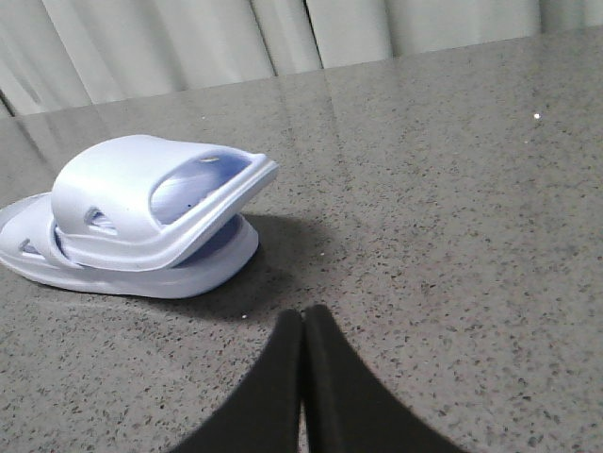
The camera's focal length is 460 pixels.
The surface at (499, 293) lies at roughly 23.4 cm from the camera.
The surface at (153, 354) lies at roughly 26.6 cm from the camera.
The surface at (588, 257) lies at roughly 23.8 cm from the camera.
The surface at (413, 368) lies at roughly 21.2 cm from the camera.
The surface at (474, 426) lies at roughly 18.4 cm from the camera.
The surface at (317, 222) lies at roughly 33.1 cm from the camera.
